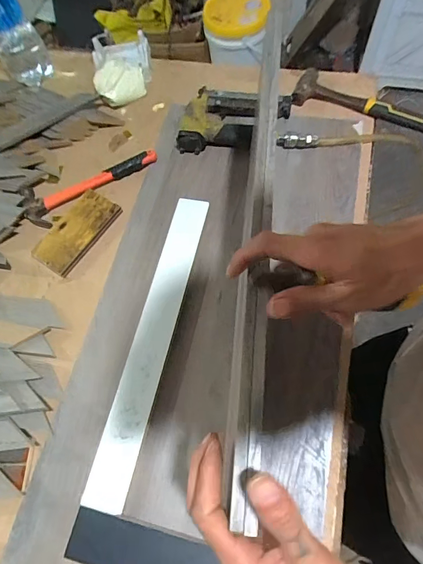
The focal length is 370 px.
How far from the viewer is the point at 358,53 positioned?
2160 millimetres

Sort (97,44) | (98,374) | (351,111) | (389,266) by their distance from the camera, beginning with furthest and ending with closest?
1. (97,44)
2. (351,111)
3. (98,374)
4. (389,266)

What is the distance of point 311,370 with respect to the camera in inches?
18.99

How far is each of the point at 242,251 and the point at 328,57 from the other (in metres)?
2.291

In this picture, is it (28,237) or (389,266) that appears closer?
(389,266)

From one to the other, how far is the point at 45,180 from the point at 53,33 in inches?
86.93

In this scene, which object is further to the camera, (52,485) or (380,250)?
(52,485)

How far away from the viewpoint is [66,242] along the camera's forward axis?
609 mm

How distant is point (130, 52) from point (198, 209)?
1.432ft

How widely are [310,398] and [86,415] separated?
0.304 meters

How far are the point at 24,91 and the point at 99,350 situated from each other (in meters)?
0.585

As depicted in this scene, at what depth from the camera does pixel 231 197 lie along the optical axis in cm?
62.5

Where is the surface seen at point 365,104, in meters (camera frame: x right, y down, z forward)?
(0.282, -0.324, 0.666)

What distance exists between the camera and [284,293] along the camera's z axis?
0.874ft

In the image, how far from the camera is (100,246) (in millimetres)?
606

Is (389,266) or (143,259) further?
(143,259)

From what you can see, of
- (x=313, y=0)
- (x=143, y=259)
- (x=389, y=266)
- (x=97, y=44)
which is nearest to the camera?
(x=389, y=266)

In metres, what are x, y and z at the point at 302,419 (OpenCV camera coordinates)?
(0.118, 0.179, 0.475)

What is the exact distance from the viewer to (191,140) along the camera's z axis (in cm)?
65.2

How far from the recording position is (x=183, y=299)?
531 mm

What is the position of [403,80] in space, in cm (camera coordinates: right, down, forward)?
(98.7, -103.8, 188.3)

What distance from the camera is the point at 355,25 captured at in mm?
2045

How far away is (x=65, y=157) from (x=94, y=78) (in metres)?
0.180
